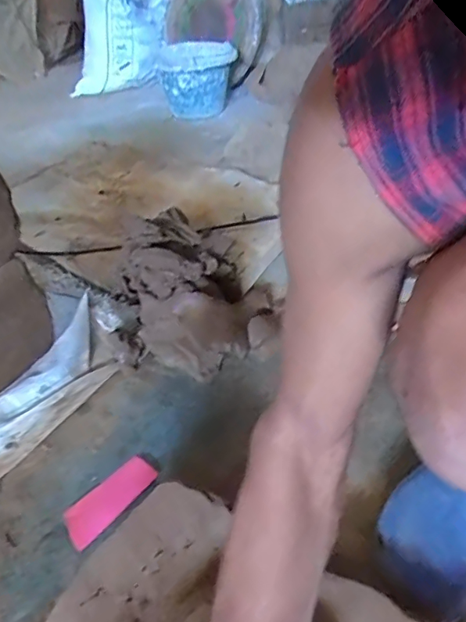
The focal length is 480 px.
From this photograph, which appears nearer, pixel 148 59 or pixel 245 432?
pixel 245 432

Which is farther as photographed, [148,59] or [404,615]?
[148,59]

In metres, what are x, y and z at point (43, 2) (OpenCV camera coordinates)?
(-0.693, -1.127, 1.751)

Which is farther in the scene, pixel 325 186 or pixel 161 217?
pixel 161 217

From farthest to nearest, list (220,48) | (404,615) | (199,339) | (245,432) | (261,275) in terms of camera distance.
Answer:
(220,48) → (261,275) → (199,339) → (245,432) → (404,615)

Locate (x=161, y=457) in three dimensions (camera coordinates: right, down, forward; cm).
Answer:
(-8.7, 17.9, 59.6)

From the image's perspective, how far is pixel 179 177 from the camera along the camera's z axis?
1.14m

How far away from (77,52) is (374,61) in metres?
2.15

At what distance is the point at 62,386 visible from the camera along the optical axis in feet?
2.21

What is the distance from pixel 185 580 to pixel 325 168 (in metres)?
0.39

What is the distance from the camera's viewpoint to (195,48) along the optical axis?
4.531ft

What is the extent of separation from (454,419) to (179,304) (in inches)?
20.53

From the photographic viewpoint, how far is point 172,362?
0.70 meters

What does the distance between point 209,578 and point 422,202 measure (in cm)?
38.8

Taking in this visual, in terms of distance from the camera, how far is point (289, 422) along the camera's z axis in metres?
0.37

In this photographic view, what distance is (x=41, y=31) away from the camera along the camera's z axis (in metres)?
1.74

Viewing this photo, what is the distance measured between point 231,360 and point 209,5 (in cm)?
120.8

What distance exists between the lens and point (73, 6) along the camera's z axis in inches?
78.80

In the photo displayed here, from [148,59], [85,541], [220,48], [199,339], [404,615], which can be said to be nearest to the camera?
[404,615]

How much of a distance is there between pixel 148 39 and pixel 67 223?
826 millimetres

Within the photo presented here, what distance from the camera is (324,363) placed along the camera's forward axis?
31.8 centimetres

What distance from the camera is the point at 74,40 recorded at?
1981 millimetres

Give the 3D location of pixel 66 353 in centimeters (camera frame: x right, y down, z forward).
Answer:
(-24.5, 6.2, 71.8)
